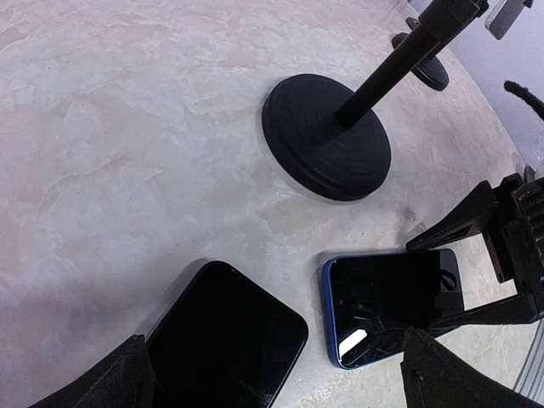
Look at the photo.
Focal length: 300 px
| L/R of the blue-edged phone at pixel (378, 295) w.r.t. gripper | right |
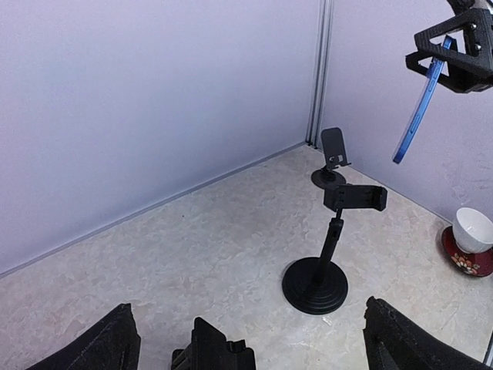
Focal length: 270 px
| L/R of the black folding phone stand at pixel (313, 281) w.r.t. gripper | right |
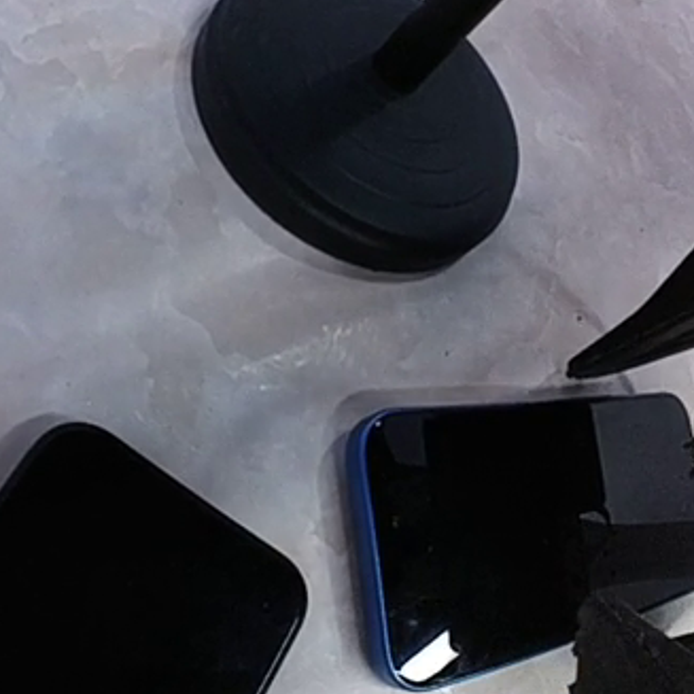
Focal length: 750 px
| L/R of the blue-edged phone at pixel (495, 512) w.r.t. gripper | right |
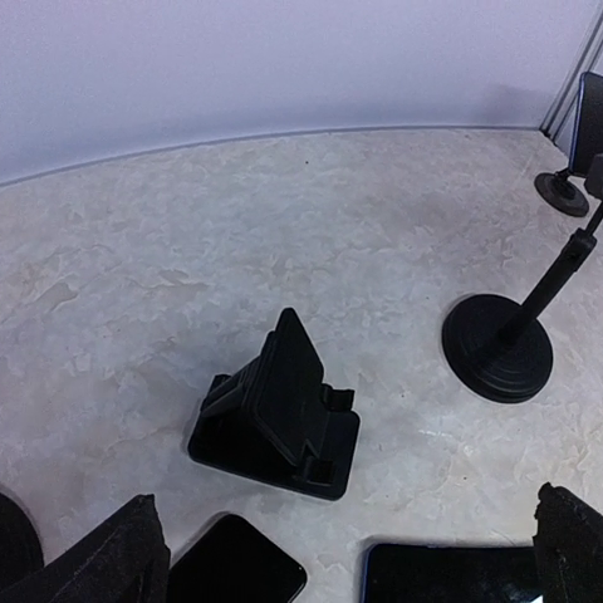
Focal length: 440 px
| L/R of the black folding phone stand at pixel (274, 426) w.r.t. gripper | left |
